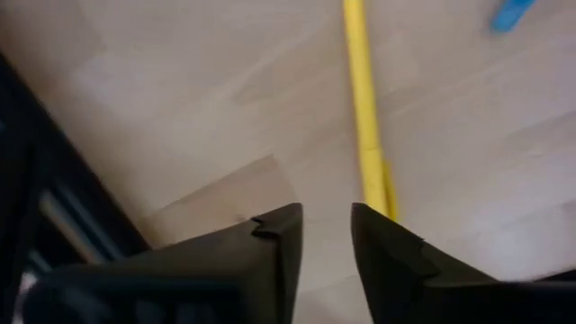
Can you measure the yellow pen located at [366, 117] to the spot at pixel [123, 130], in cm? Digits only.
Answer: 13.7
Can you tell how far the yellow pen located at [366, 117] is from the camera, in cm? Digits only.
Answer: 14.5
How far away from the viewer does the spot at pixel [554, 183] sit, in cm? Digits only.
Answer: 15.3
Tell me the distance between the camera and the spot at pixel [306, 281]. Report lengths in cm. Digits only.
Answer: 19.2
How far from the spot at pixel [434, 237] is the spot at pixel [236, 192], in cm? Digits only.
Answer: 12.1
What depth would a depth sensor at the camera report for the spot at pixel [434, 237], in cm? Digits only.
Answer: 17.2
